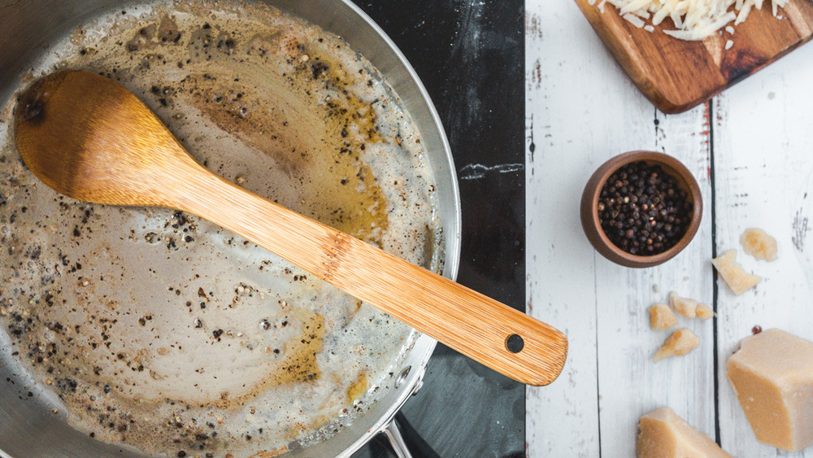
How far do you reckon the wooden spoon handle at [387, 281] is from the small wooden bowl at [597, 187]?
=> Estimated: 14.7 centimeters.
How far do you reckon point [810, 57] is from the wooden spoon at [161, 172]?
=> Estimated: 39.1 centimeters.
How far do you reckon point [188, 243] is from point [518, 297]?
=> Estimated: 19.5 centimeters.
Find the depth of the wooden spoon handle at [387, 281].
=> Roughly 36.9 centimeters from the viewpoint.
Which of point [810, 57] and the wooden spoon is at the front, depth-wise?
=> The nearer one is the wooden spoon.
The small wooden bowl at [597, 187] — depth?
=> Roughly 44.5 centimeters from the viewpoint.
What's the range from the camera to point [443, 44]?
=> It's roughly 45.7 centimeters from the lens.
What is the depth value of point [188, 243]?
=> Roughly 46.1 centimeters.
